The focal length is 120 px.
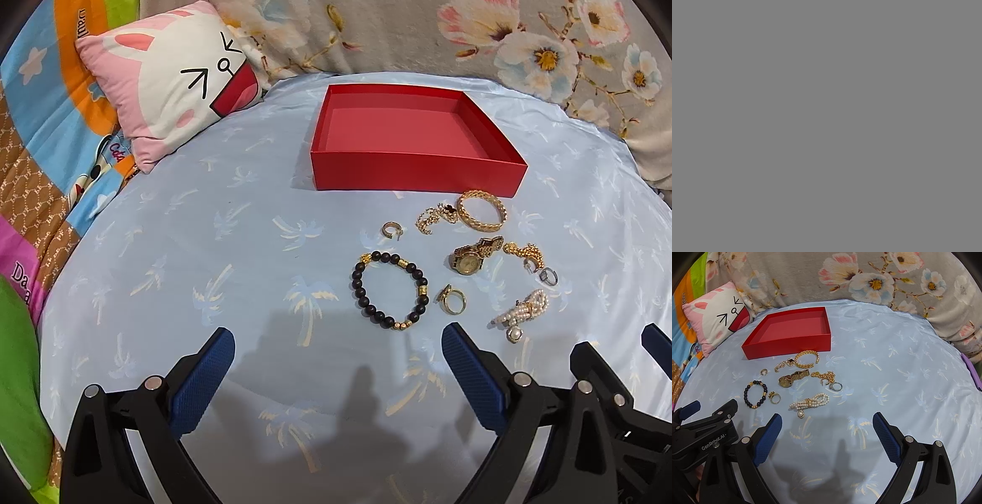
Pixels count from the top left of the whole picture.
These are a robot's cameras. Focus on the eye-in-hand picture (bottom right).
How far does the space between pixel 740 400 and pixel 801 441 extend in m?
0.159

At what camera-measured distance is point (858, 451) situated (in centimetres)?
15.2

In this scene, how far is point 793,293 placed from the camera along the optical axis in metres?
0.463

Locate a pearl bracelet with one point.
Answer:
(810,402)

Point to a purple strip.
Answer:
(971,370)

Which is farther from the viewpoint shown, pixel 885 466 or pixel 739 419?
pixel 739 419

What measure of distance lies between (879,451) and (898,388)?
5.40 inches

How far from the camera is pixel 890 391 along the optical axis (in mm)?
218

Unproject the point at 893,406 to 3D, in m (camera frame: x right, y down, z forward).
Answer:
(0.122, 0.044, 0.197)

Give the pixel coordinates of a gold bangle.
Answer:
(807,359)

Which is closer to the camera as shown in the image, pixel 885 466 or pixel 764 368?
pixel 885 466

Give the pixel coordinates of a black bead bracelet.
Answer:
(755, 394)

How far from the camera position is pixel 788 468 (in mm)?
134

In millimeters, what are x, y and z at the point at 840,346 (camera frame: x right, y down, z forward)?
(35, -97, 313)

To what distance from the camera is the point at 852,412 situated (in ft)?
0.635

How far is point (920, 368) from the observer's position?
26.2 cm

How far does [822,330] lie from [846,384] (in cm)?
22.5

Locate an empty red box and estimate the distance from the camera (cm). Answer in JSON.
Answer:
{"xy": [788, 347], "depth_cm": 27.5}

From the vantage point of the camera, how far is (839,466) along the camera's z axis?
139 millimetres

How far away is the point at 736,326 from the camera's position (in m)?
0.437

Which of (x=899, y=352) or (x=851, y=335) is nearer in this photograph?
(x=899, y=352)

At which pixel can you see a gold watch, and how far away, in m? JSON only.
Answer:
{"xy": [790, 379], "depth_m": 0.223}

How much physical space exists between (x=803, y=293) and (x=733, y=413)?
0.597m
